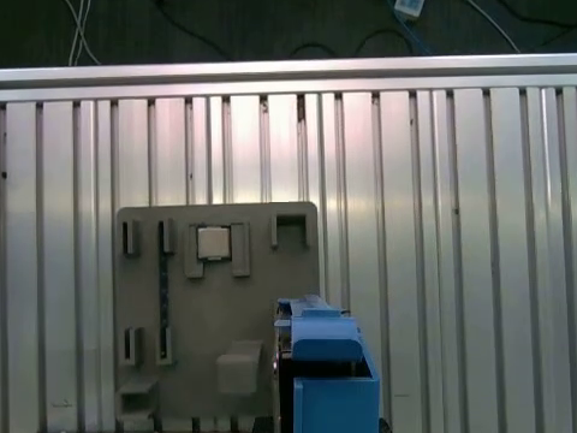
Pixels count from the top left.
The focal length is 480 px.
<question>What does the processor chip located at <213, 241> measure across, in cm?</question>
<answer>3.3 cm</answer>
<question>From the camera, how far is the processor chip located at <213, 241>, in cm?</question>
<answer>48.4 cm</answer>
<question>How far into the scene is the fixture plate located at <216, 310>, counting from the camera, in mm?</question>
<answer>490 mm</answer>
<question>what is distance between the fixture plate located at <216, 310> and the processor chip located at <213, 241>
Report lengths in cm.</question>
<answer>7.2 cm</answer>
